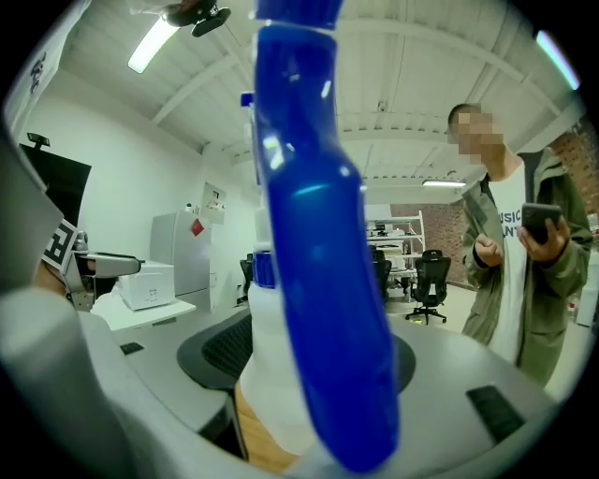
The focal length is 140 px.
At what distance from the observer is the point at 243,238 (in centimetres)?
253.9

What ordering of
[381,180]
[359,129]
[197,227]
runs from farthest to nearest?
[381,180] → [359,129] → [197,227]

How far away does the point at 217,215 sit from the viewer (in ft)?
6.13

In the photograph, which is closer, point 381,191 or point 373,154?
point 373,154

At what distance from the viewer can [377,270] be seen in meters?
1.66

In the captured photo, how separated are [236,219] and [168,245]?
4.414ft

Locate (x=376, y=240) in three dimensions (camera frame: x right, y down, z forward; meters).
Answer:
(1.584, 0.060, 2.685)

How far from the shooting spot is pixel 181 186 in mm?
1407

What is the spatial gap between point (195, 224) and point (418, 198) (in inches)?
161.24

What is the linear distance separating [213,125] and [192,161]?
0.55 meters

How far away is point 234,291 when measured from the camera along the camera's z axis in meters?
2.23

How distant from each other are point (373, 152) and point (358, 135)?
55.8 centimetres

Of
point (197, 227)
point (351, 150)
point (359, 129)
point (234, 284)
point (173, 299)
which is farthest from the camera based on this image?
point (234, 284)

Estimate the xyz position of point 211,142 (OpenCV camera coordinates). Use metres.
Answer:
(-1.293, -1.399, 1.640)

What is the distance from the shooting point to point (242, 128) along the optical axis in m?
1.51

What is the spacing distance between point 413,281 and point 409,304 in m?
0.71

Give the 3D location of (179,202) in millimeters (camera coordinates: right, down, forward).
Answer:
(-1477, -437, 1406)

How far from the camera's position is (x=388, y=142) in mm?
1645

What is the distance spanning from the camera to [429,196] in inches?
99.19

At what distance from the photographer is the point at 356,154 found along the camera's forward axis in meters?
2.04

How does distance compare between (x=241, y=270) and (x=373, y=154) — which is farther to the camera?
(x=241, y=270)

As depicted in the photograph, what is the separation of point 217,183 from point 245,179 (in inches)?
30.67
